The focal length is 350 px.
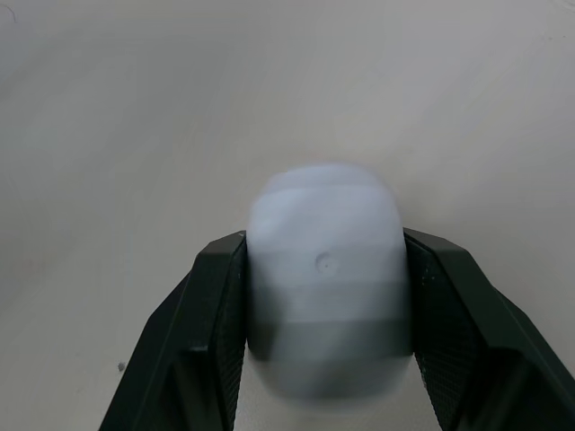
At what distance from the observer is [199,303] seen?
6.3 cm

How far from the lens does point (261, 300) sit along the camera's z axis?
0.077 m

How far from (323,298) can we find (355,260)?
0.035 feet

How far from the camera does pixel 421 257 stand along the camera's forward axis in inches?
2.93

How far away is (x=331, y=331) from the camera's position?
0.073 meters

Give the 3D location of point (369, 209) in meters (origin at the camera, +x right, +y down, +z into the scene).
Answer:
(0.019, -0.002, 0.082)

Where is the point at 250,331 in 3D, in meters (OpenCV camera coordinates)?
(-0.009, 0.026, 0.079)

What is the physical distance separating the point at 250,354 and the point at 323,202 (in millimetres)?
39

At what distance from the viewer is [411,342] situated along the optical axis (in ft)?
0.254

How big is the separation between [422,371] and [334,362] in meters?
0.019

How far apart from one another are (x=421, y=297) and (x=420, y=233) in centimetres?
1.8

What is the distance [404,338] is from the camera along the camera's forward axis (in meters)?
0.076

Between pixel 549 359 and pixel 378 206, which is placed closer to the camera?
pixel 549 359

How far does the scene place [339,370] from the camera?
0.239 ft

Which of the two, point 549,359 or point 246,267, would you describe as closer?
point 549,359

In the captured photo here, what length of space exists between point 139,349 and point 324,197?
4.9cm

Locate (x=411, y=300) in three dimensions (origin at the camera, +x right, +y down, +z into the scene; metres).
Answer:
(0.027, 0.019, 0.078)

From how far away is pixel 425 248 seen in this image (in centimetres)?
7.4

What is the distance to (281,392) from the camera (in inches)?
3.02
